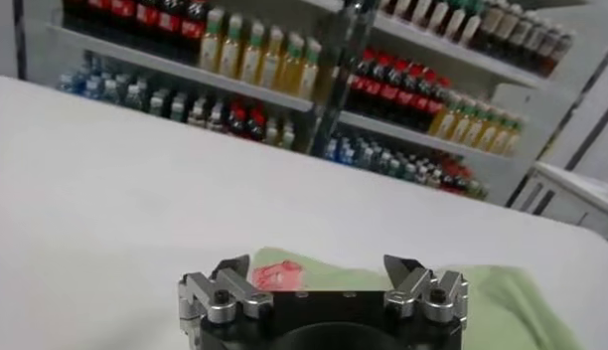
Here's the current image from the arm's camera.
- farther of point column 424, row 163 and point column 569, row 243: point column 424, row 163
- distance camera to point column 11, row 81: 45cm
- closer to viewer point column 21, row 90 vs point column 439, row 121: point column 21, row 90
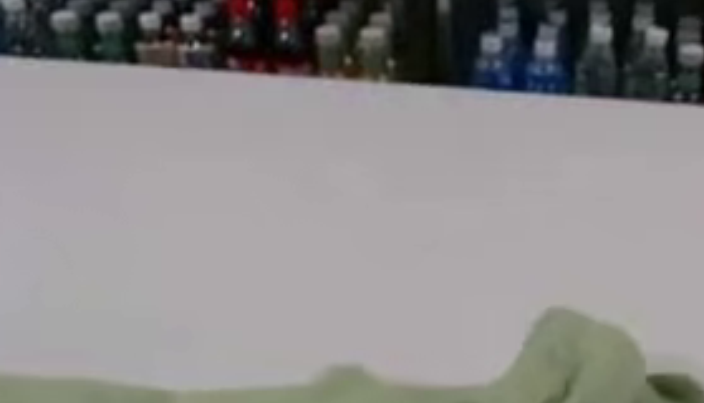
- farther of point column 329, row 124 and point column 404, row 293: point column 329, row 124
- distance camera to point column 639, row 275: 37cm
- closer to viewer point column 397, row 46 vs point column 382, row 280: point column 382, row 280
